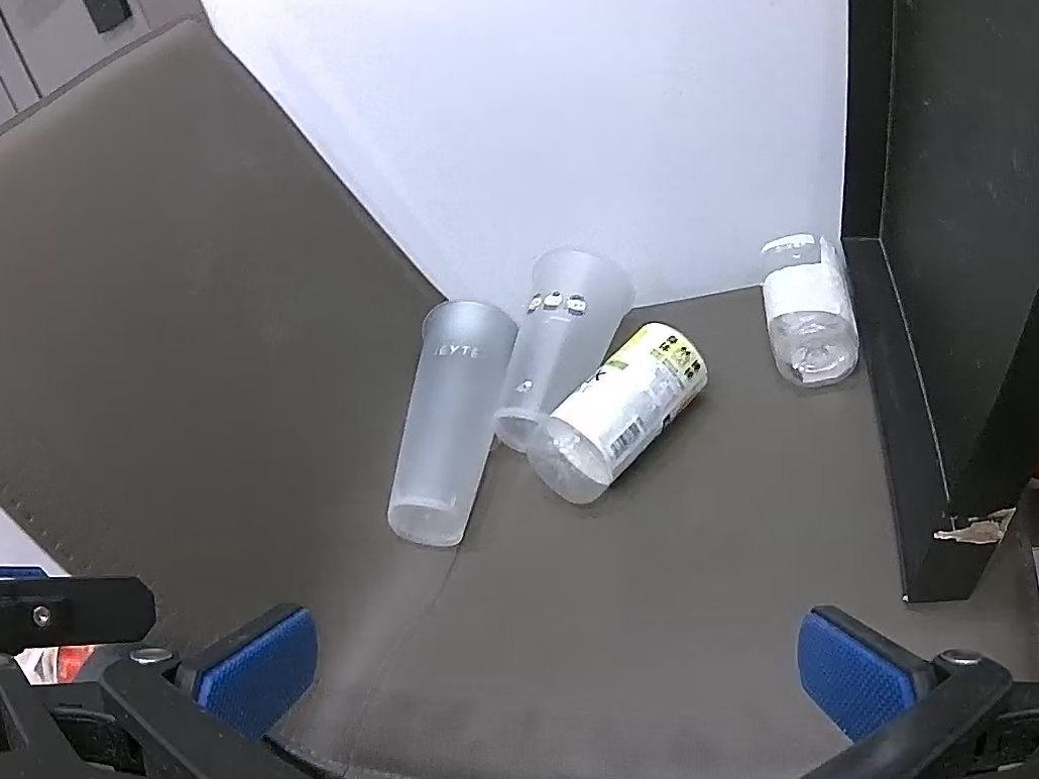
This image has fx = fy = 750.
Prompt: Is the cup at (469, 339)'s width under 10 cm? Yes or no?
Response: Yes.

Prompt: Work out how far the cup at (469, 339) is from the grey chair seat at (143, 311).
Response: 24.8 cm.

